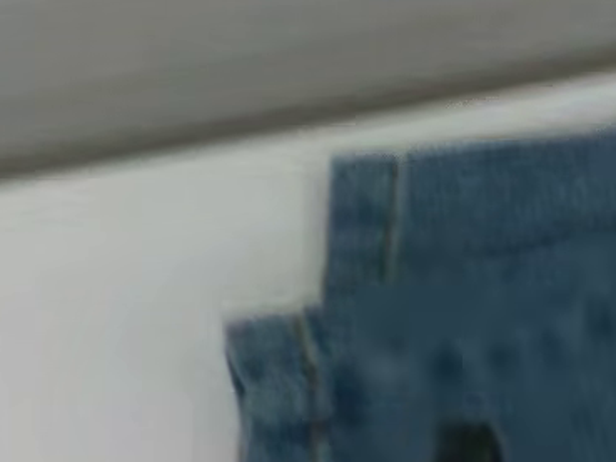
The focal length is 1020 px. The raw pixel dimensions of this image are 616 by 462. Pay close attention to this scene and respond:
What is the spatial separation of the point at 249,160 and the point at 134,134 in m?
0.05

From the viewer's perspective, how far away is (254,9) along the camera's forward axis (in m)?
0.30

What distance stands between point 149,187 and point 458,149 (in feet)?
0.26

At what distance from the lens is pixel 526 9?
12.19 inches

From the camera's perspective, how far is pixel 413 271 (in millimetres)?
244

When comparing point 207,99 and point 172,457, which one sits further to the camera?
point 207,99

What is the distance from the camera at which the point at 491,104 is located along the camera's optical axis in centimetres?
26.9

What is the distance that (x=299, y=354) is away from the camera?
238 millimetres

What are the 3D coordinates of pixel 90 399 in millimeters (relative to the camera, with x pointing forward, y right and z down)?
(239, -50, 39)

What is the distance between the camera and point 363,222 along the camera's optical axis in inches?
9.91

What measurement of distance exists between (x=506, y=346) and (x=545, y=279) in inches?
0.78

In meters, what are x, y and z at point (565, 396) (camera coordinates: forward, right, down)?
(0.224, 0.057, 0.037)

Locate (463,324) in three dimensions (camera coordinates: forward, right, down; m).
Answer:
(0.235, 0.036, 0.022)

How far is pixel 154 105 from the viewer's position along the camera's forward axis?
1.000 ft

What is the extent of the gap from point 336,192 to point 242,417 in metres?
0.06

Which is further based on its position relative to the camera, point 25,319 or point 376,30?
point 376,30

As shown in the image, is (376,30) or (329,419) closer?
(329,419)

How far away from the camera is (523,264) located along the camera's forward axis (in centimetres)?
24.1

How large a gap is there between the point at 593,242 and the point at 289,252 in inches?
2.90

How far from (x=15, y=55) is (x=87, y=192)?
58 mm

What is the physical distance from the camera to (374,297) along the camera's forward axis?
0.792ft
